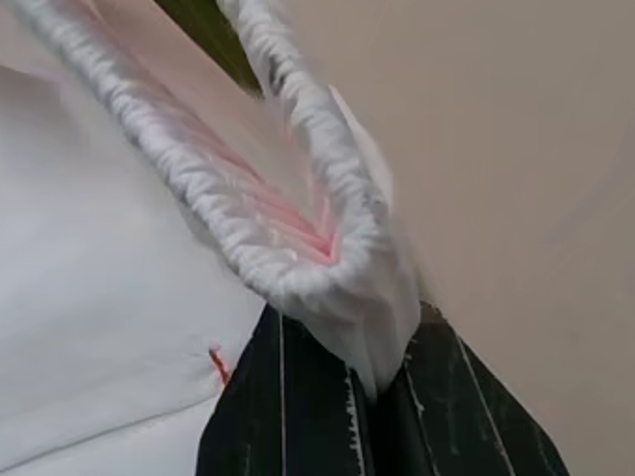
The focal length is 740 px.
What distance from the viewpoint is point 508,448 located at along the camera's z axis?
2.52 inches

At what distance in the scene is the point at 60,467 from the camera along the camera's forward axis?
16.0cm

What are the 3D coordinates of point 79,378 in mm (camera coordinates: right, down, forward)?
(-54, 32, 165)

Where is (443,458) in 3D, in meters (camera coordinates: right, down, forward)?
(0.011, 0.019, 0.062)

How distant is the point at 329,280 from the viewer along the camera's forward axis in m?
0.07

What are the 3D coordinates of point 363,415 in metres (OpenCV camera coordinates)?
(0.004, 0.016, 0.065)

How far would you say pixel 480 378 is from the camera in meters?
0.07

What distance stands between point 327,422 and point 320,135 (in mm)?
26

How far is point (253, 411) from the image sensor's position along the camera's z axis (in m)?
0.06

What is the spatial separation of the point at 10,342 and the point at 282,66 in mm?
125

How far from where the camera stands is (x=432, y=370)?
0.225 feet

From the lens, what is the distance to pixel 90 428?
162 millimetres

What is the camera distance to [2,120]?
7.62 inches

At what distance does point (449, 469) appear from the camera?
0.06 meters
